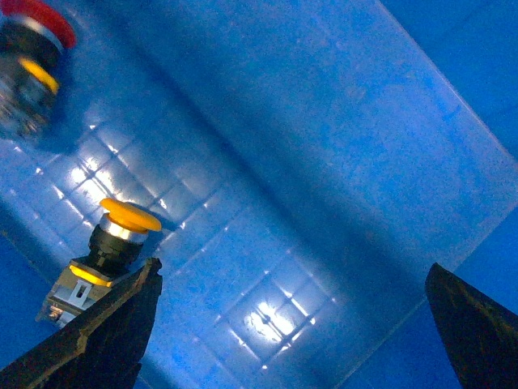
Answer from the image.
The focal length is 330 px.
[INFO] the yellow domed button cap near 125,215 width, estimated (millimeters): 13
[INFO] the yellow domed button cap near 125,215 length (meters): 0.04
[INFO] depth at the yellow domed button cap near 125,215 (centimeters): 18
